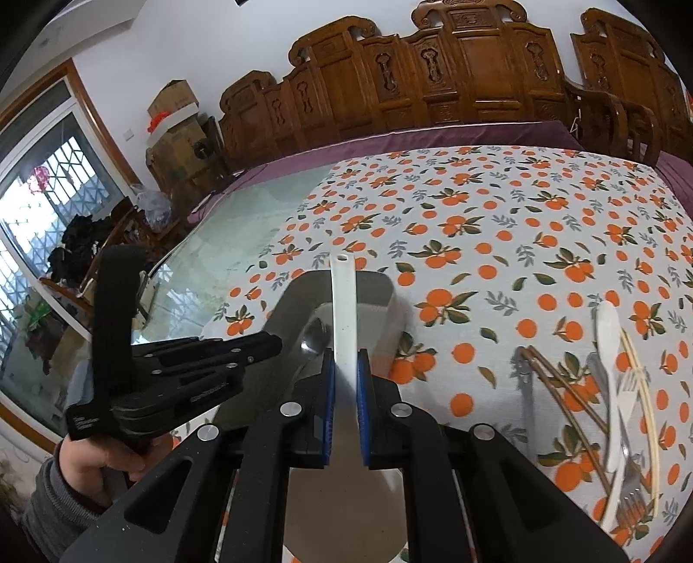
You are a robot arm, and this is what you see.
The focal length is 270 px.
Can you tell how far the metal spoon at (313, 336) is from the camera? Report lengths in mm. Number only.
294

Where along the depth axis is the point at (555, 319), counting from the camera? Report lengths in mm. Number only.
197

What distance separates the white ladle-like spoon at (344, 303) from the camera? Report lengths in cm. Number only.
12.2

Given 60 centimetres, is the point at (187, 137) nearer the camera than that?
no

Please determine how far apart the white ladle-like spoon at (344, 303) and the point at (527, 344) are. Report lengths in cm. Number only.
18.7

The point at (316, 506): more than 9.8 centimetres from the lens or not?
yes

